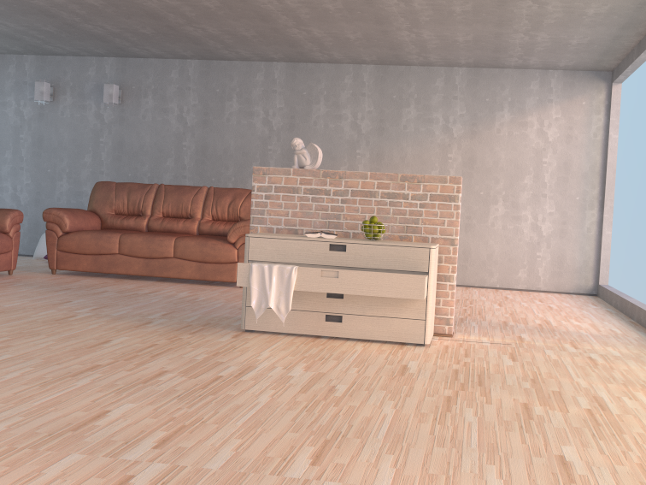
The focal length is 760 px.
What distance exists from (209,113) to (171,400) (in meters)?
6.41

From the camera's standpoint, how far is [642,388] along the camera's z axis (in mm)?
3655

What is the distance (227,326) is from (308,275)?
2.72 ft

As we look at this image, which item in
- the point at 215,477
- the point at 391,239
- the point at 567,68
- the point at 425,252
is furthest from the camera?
the point at 567,68

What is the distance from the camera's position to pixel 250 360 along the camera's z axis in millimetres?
3916

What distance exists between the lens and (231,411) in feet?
9.64

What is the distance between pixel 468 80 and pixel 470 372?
5.28 metres

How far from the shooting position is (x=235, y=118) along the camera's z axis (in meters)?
9.00

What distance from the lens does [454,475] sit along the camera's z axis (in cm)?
232

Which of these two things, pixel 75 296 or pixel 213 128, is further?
pixel 213 128

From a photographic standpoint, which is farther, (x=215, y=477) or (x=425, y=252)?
(x=425, y=252)

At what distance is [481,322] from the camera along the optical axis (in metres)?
5.74

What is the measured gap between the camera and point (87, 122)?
937 centimetres

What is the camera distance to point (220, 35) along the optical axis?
7665 millimetres

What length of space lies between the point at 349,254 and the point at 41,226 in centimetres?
612

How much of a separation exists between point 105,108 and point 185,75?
108 cm

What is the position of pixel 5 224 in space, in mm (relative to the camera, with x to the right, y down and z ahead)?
(-2939, -167, 7216)

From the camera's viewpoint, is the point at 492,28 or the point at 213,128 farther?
the point at 213,128

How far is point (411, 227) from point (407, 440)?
2.47 metres

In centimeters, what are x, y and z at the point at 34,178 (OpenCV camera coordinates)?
(-354, -79, 954)

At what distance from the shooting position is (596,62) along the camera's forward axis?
25.4ft

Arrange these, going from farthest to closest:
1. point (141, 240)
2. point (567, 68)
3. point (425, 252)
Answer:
point (567, 68), point (141, 240), point (425, 252)

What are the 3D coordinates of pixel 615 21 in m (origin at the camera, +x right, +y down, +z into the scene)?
(2.41, -1.82, 6.11)
